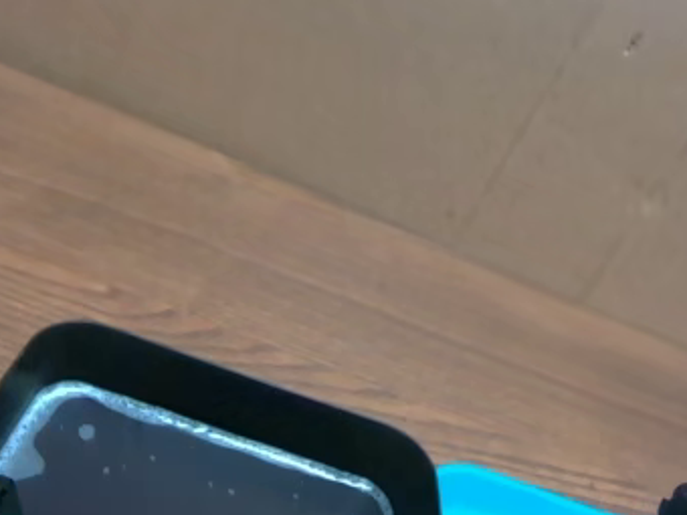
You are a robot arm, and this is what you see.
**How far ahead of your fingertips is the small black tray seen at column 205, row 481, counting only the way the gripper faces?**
The small black tray seen at column 205, row 481: 150 millimeters.

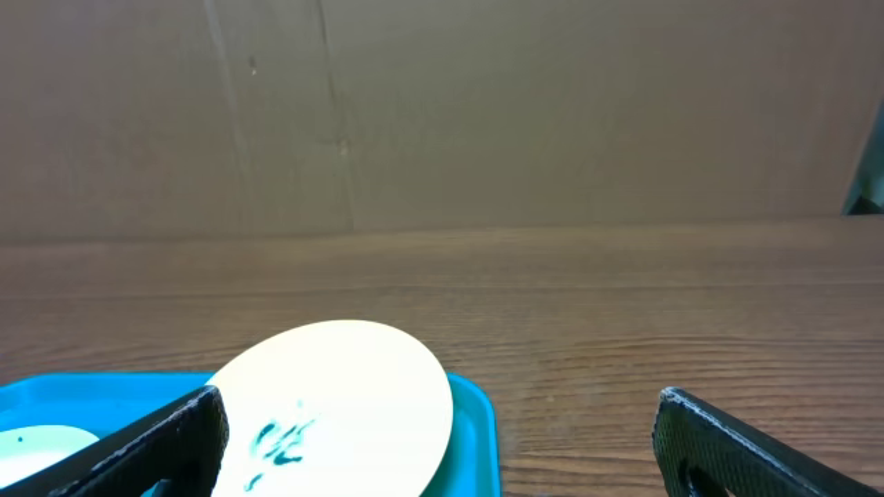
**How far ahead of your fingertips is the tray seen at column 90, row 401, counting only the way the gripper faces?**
The tray seen at column 90, row 401: 203 millimeters.

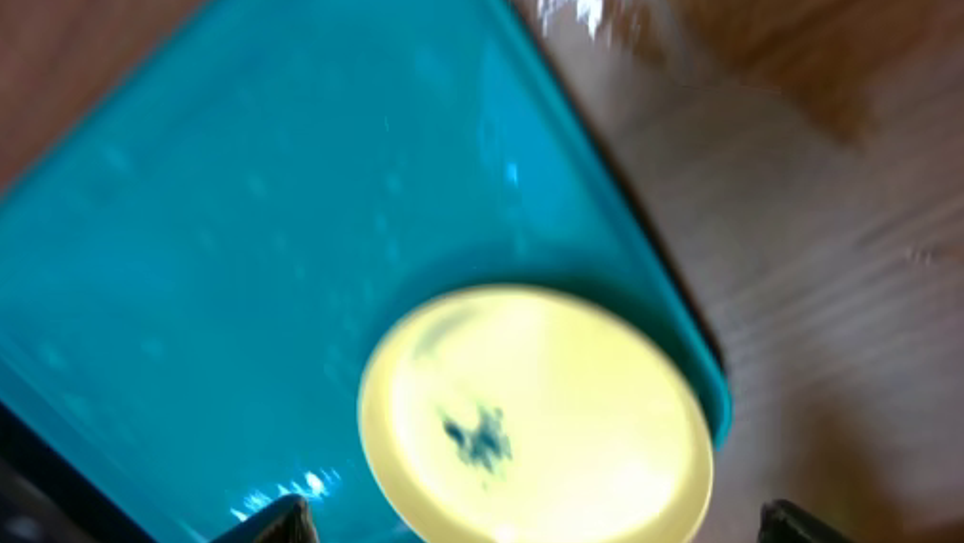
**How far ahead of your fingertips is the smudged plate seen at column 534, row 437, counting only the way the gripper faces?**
The smudged plate seen at column 534, row 437: 204 millimeters.

